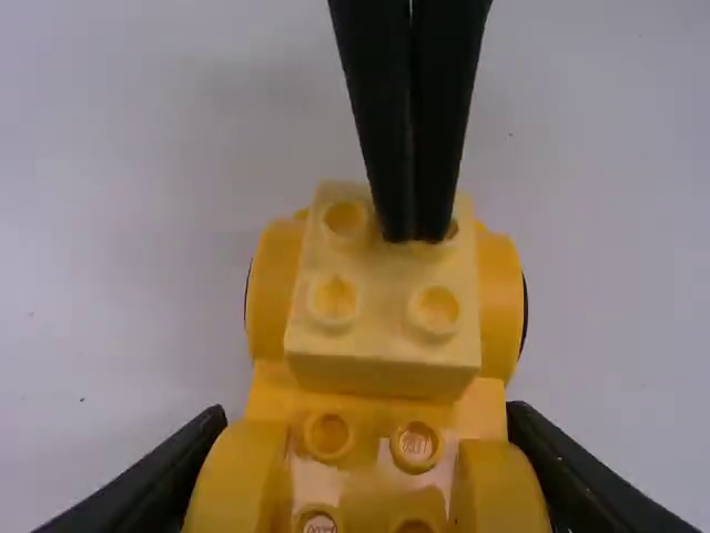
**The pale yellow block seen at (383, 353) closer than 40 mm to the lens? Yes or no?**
No

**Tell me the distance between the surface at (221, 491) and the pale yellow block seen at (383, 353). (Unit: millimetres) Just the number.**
32

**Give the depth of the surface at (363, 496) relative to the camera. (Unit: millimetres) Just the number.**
74

